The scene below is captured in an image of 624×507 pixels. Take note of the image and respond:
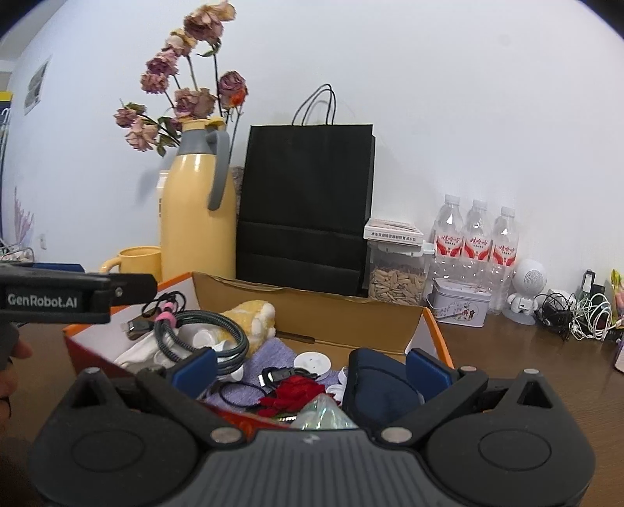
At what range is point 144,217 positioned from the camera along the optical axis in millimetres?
768

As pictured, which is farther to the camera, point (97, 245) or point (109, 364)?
point (97, 245)

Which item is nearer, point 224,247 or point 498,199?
point 224,247

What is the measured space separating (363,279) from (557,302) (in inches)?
17.12

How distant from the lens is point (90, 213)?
84.7cm

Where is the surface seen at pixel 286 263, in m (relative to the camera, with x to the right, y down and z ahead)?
(-0.051, -0.034, 0.551)

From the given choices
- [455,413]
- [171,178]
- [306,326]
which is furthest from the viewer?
[171,178]

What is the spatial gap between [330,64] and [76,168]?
3.448 ft

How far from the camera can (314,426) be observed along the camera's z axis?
152mm

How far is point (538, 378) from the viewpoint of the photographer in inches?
2.76

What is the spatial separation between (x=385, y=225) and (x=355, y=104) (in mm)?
295

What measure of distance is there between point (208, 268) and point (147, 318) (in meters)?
0.216

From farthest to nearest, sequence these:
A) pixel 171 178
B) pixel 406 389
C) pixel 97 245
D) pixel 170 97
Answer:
pixel 97 245
pixel 170 97
pixel 171 178
pixel 406 389

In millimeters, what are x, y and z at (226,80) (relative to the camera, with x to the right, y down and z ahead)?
(-157, -367, 419)

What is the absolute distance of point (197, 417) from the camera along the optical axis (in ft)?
0.200

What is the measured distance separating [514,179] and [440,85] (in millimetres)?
256

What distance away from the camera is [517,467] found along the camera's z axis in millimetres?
37

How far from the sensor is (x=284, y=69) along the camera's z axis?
0.551 m

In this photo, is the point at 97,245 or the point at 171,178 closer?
the point at 171,178

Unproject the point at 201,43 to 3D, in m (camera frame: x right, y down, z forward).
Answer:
(-0.316, -0.676, 0.568)

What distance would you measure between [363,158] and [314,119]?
0.203 m

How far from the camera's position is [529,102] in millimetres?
417

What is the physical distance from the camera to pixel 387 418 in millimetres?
176
